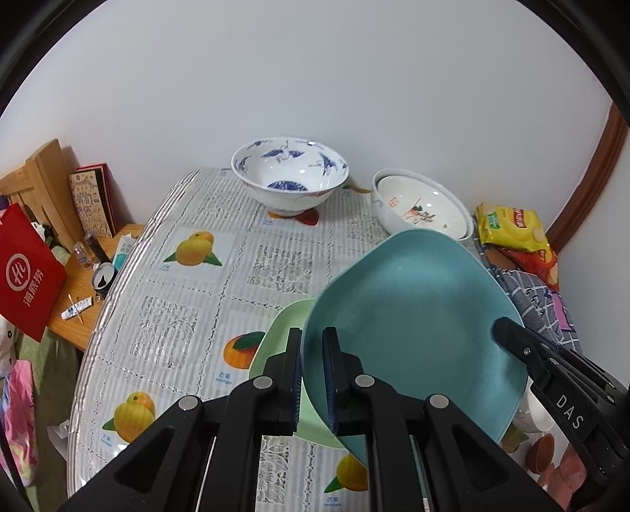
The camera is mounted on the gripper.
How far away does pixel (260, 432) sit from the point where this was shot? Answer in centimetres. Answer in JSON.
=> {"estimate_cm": 6.5}
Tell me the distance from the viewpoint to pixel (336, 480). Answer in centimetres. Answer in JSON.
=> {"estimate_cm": 17.4}
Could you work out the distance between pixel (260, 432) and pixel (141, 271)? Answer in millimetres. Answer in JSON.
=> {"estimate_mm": 309}
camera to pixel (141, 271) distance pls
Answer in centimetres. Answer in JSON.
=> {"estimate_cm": 27.7}
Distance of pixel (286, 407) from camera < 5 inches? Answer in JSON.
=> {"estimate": true}
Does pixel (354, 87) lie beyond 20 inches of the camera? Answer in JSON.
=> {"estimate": false}
